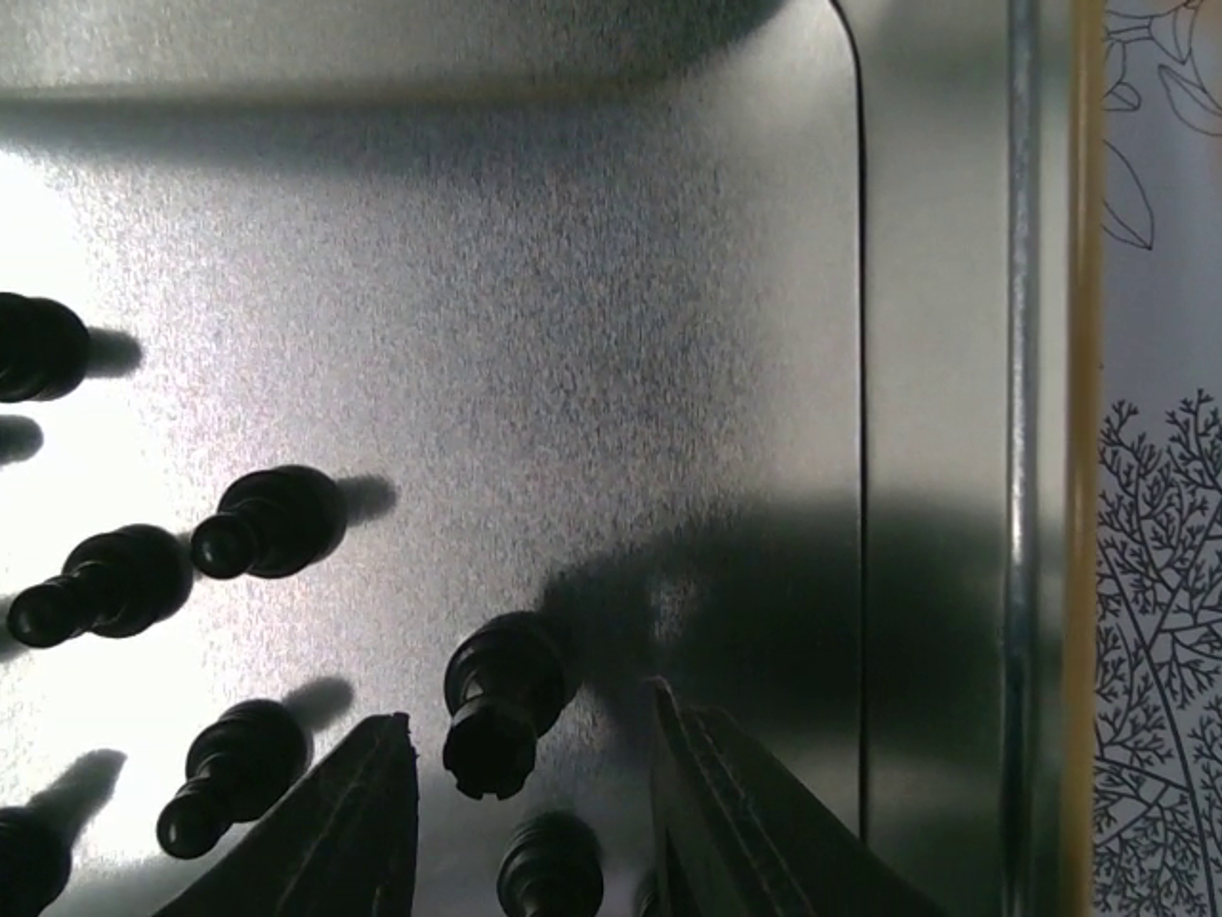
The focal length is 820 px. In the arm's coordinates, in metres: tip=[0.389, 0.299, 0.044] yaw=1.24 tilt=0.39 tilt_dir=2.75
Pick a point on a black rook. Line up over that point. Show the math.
Black rook: at (501, 700)
Spot straight below the gripper: (550, 750)
Error right in the image: about -0.006 m
Error up in the image: about 0.005 m
Image right, in the arm's axes = (cos(yaw), sin(yaw)) = (cos(1.24), sin(1.24)) = (0.325, 0.946)
Image up, in the arm's axes = (-sin(yaw), cos(yaw)) = (-0.946, 0.325)
Move = error right * image right + error up * image up = -0.006 * (0.325, 0.946) + 0.005 * (-0.946, 0.325) = (-0.007, -0.004) m
Goal = tip + move = (0.389, 0.299) + (-0.007, -0.004) = (0.382, 0.295) m
Distance to move = sqrt((-0.007)^2 + (-0.004)^2) = 0.008 m
Lined up already (within 0.02 m)? 0.008 < 0.02, so yes
